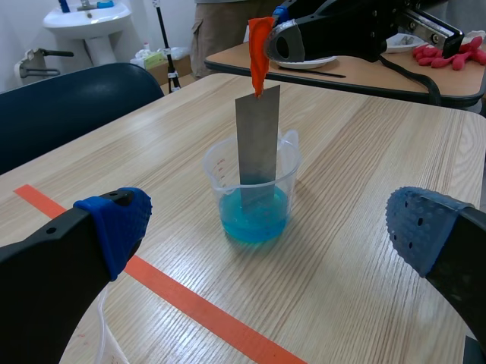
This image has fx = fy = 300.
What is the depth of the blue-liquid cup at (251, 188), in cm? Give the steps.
Real size ≈ 7.7 cm
Endpoints: (214, 192), (294, 184)
Apparent size = √((294 - 214)² + (192 - 184)²) = 80 px
Depth = focal length × real size / apparent size = 300 × 7.7 / 80 = 28.9 cm
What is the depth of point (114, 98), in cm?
63.0
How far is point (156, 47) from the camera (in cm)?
226.4
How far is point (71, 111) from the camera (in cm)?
58.7
